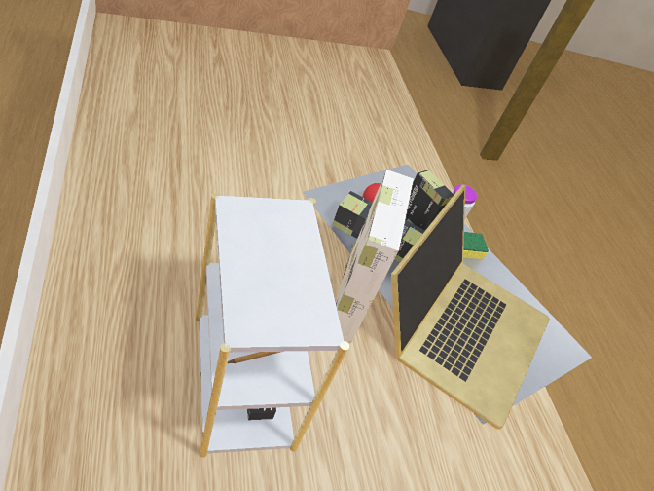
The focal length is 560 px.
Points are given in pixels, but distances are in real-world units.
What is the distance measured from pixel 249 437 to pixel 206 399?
10.2 centimetres

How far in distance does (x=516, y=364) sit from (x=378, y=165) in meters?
0.664

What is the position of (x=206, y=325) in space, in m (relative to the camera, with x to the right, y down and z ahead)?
(-0.237, 0.158, 1.087)

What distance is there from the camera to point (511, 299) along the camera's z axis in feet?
4.406

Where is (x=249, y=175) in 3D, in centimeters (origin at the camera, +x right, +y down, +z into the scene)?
(-20.0, -17.9, 142.8)

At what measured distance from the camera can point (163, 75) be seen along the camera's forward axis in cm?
162.9

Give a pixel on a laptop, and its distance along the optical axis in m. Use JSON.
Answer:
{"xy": [461, 321], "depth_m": 1.256}

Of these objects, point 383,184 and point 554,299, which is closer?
point 383,184

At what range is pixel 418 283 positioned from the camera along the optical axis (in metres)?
1.146

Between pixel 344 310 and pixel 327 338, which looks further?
pixel 344 310

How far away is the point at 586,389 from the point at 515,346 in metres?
1.052

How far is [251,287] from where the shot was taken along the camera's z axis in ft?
2.501

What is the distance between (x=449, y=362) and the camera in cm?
117.4

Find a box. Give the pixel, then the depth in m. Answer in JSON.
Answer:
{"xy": [426, 199], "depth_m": 1.327}

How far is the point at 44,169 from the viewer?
1.130 metres

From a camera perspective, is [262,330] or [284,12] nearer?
[262,330]

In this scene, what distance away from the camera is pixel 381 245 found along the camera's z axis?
37.39 inches

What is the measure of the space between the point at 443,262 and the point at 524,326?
0.245 meters

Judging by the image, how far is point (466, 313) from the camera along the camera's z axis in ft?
4.191
